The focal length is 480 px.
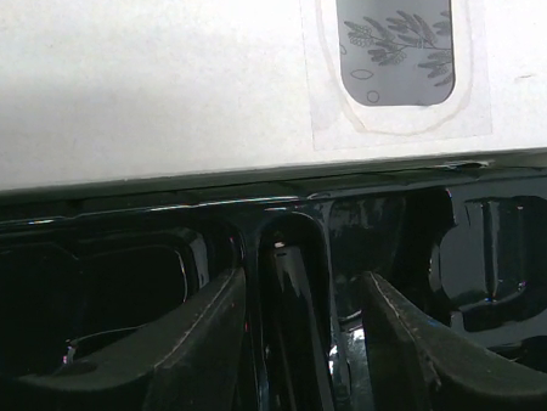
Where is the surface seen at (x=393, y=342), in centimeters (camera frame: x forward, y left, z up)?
(9.4, -2.4, -2.8)

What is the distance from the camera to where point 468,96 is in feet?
0.536

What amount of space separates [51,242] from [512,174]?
0.561ft

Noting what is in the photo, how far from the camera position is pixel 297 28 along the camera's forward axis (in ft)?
0.462

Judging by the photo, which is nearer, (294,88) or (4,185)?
(4,185)

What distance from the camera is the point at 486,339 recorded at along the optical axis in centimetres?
18.5

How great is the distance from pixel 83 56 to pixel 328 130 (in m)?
0.070

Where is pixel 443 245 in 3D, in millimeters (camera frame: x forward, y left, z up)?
(187, -68, -16)

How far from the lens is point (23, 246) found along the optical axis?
0.532ft

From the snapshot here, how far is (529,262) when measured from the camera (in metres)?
0.199

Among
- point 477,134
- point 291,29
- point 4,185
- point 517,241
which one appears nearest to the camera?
point 4,185

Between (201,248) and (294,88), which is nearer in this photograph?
(294,88)

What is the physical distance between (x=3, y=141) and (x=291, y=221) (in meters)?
0.082

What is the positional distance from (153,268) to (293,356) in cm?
6.2

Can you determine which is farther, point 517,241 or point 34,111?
point 517,241

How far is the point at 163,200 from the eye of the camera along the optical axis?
0.464ft

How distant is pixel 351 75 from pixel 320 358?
0.126 metres

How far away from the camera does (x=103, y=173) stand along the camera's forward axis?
0.126m

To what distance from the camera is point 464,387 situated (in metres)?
0.058

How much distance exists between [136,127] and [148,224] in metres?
0.052

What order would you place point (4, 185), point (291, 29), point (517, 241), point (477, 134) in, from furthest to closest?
point (517, 241) → point (477, 134) → point (291, 29) → point (4, 185)

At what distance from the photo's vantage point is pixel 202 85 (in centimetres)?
13.3

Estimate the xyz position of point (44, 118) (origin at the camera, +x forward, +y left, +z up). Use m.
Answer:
(0.120, 0.056, 0.021)
